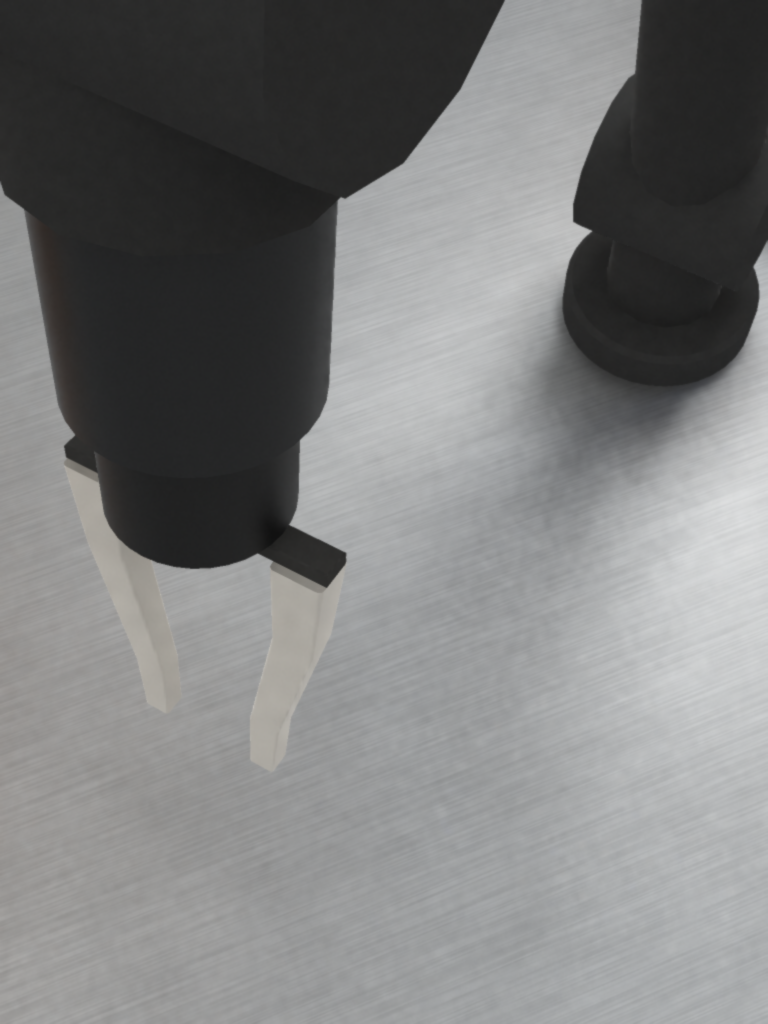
At what distance from the camera does the spot at (687, 269) appear, in metres? -> 0.815 m.
Need the closer of the spot at (678, 310) and the spot at (143, 260) to the camera. -> The spot at (143, 260).
Is the distance from the camera to the spot at (575, 631) greater than the distance to the spot at (296, 323)? -> Yes.
Along the camera's optical axis, how much farther is the spot at (730, 151) than the spot at (261, 540), in metres? -> 0.375 m.
What's the straight distance from the spot at (730, 151) over to the spot at (678, 310), in metres? -> 0.165 m.
